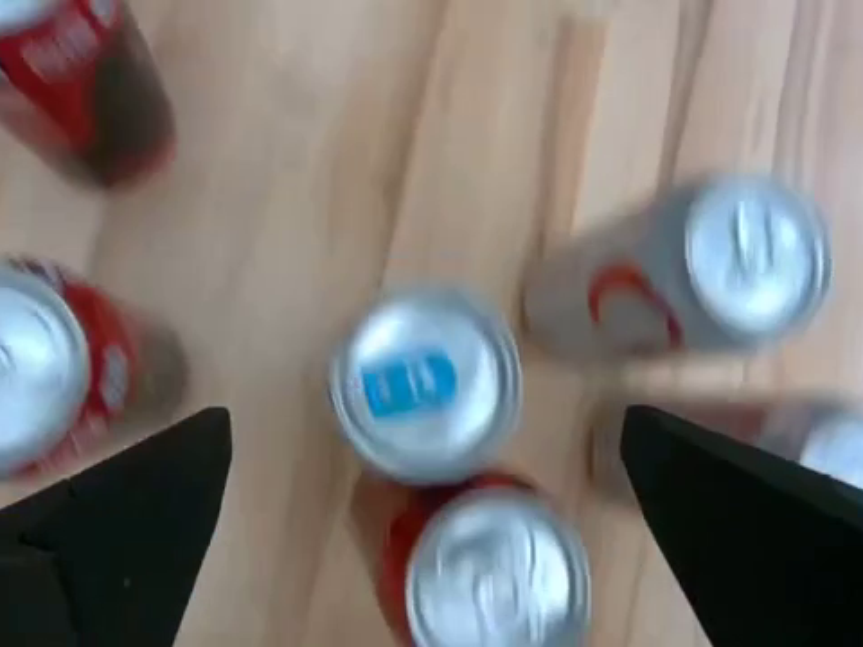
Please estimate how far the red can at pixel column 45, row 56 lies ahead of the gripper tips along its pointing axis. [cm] The red can at pixel column 45, row 56 is 9.5 cm ahead.
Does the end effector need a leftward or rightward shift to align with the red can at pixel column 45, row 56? My answer: left.
